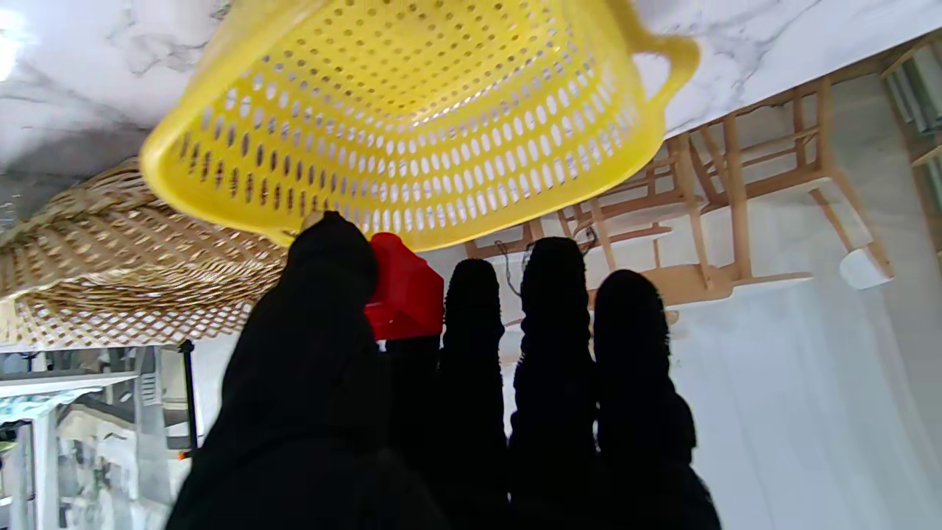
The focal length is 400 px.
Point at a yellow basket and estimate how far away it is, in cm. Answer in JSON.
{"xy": [433, 116], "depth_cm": 22.0}
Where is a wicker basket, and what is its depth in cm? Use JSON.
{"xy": [149, 295], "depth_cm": 40.8}
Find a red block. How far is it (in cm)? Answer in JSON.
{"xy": [403, 311], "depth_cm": 11.3}
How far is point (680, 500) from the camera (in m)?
0.090
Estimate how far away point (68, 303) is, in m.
0.352
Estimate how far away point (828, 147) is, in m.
0.519
